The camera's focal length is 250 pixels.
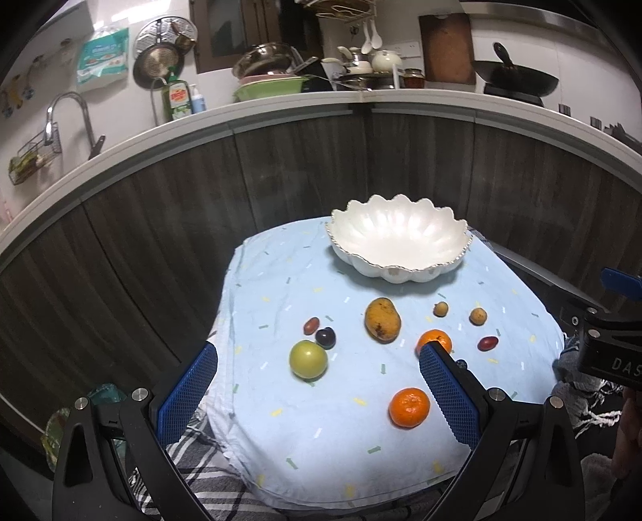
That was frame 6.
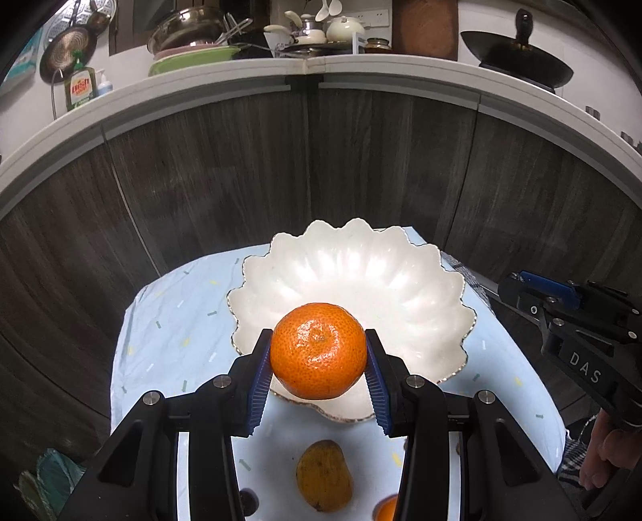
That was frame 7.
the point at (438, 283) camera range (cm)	31
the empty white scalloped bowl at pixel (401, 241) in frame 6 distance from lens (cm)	51
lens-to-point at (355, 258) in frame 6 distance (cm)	38
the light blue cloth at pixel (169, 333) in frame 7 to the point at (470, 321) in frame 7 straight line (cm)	39
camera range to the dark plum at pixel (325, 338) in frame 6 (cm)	32
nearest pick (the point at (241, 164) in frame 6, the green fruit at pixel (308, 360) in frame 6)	green fruit at pixel (308, 360) in frame 6
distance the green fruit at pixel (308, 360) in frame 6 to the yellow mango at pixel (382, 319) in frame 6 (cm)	11
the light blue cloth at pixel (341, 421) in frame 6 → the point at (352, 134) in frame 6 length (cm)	78
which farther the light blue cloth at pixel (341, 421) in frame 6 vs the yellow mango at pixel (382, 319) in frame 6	yellow mango
